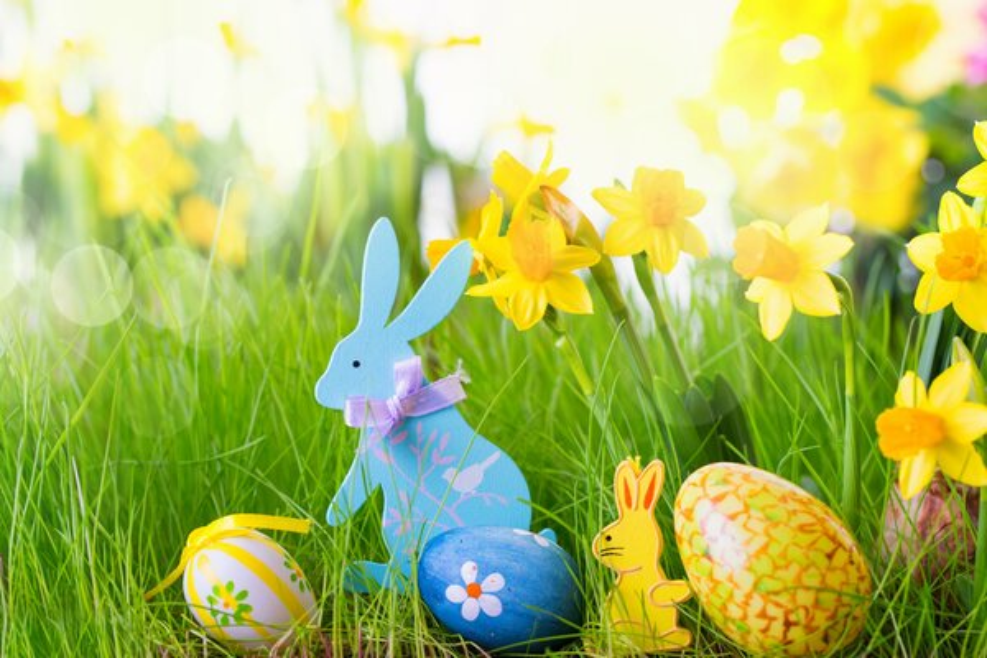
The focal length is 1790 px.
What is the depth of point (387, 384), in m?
0.62
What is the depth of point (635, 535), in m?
0.59
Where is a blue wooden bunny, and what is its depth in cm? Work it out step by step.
Position in the image: (412, 423)
Edge pixels: (382, 219), (402, 588)
Apparent size = sqrt((402 - 382)^2 + (588 - 219)^2) = 370 px
Physical size: about 12.9 cm
Depth = focal length * physical size / apparent size = 1790 * 12.9 / 370 = 62.4 cm
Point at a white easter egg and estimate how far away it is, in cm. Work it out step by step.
Position in the image: (247, 591)
Edge pixels: (185, 569), (316, 616)
Apparent size = sqrt((316 - 185)^2 + (616 - 569)^2) = 139 px
Physical size: about 4.7 cm
Depth = focal length * physical size / apparent size = 1790 * 4.7 / 139 = 60.5 cm
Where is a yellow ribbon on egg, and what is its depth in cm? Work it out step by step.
Position in the image: (226, 533)
Edge pixels: (145, 594), (308, 520)
Apparent size = sqrt((308 - 145)^2 + (594 - 520)^2) = 179 px
Physical size: about 6.1 cm
Depth = focal length * physical size / apparent size = 1790 * 6.1 / 179 = 61.0 cm
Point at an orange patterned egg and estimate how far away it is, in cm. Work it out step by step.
Position in the image: (770, 561)
Edge pixels: (686, 481), (851, 640)
Apparent size = sqrt((851 - 686)^2 + (640 - 481)^2) = 229 px
Physical size: about 7.2 cm
Depth = focal length * physical size / apparent size = 1790 * 7.2 / 229 = 56.3 cm
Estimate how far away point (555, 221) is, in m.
0.59
